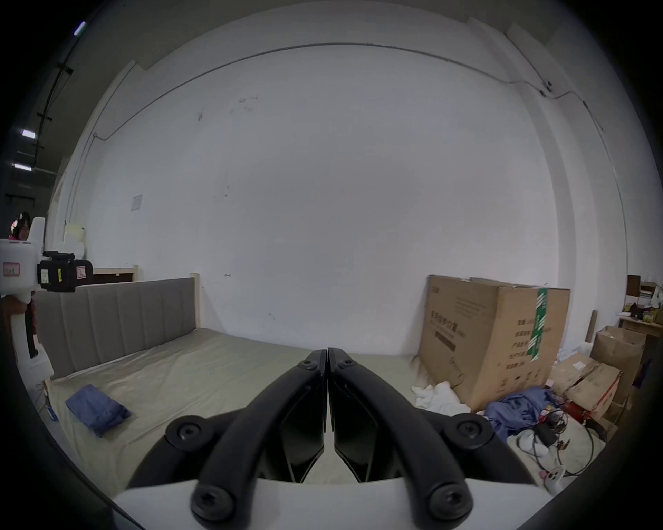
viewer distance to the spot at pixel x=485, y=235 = 1.009 m.
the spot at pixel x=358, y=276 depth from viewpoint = 1.099 m.
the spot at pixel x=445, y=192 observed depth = 1.038 m.
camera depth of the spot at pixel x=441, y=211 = 1.045 m.
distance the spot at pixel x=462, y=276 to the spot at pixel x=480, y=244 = 0.247 m.
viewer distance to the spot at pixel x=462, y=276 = 1.037 m.
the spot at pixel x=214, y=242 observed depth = 1.183 m.
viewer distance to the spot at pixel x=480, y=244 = 1.016 m.
